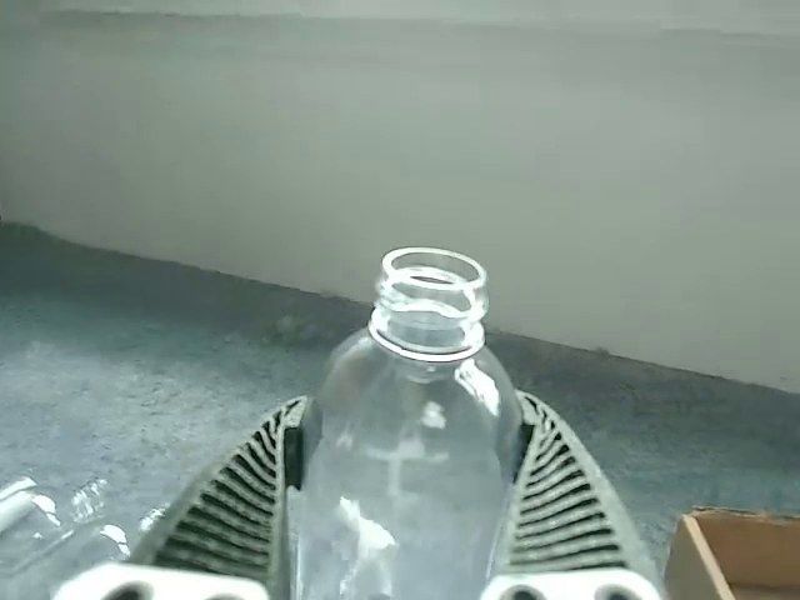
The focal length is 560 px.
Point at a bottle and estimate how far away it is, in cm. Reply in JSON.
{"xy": [413, 459], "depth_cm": 10.8}
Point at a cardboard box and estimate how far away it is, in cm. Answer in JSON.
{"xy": [729, 555], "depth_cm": 25.7}
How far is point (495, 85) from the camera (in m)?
0.42
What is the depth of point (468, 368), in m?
0.11
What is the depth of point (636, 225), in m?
0.42
